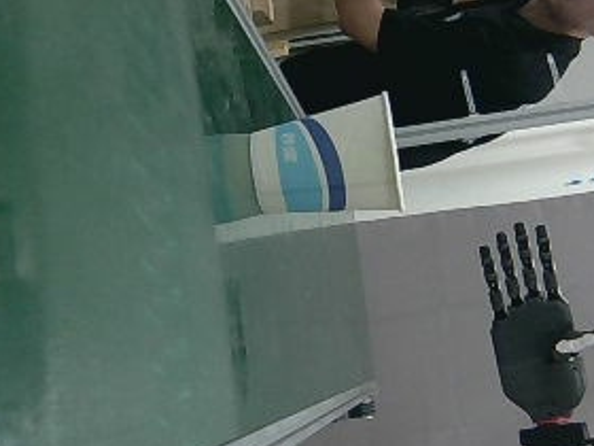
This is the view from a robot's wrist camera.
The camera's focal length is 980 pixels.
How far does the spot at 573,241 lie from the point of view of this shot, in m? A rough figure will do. 1.72
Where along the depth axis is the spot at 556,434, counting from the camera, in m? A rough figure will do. 1.32
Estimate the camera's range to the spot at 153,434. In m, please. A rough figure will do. 0.32
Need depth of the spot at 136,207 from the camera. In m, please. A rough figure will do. 0.33
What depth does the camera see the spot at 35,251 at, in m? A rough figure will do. 0.23
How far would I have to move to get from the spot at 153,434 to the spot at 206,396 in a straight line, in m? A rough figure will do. 0.08
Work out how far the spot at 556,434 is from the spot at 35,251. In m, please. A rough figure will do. 1.19
